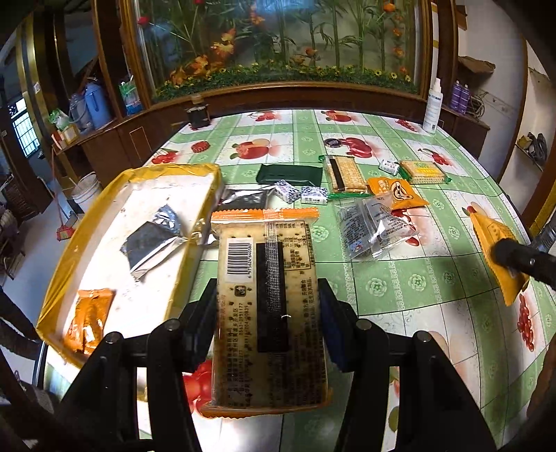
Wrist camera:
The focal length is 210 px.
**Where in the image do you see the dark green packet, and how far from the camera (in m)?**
[290, 173], 0.309 m

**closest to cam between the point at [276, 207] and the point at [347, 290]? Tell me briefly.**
It looks like the point at [347, 290] is nearer.

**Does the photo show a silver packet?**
yep

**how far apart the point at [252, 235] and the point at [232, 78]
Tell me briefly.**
Somewhere around 1.275 m.

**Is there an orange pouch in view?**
yep

